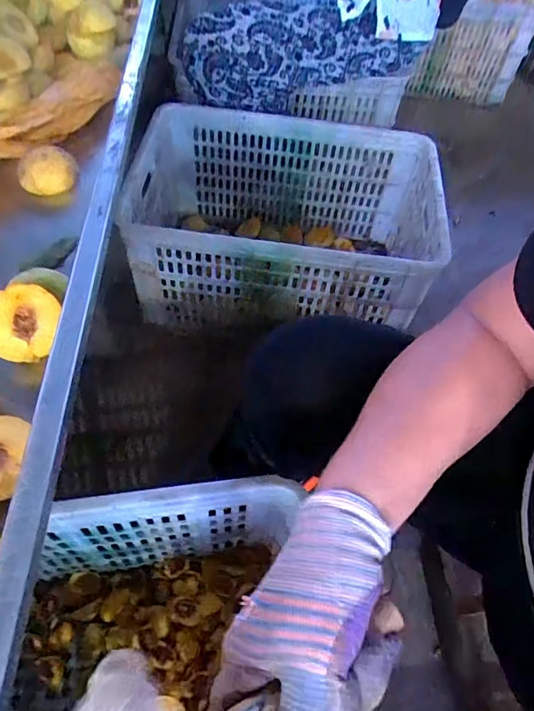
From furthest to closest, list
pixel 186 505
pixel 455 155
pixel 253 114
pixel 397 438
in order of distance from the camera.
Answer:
pixel 455 155, pixel 253 114, pixel 186 505, pixel 397 438

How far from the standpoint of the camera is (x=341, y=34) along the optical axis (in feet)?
3.132

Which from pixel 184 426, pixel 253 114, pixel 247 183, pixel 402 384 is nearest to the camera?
pixel 402 384

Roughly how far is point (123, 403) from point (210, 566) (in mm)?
343

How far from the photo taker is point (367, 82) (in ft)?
3.520

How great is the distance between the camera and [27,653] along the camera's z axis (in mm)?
633

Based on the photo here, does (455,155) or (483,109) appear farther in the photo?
(483,109)

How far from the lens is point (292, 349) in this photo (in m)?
0.421

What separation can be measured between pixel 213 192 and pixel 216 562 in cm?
79.5

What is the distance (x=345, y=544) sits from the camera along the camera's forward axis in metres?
0.255

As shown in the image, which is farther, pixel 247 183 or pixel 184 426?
pixel 247 183

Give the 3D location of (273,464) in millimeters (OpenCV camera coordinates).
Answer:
(6, 102, 451)

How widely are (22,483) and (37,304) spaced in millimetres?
170

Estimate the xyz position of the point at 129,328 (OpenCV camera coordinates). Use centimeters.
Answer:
(-27.9, -5.5, 98.1)

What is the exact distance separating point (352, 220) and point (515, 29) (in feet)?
2.964

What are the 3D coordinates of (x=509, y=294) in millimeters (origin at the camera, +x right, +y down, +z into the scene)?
(162, -41, 323)

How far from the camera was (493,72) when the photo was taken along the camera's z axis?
1560 mm

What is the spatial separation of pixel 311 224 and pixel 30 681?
101.8cm

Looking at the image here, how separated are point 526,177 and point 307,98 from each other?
849 millimetres

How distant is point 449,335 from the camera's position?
1.103ft

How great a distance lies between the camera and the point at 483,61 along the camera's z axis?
1.541m

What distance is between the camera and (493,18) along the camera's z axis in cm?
142.1
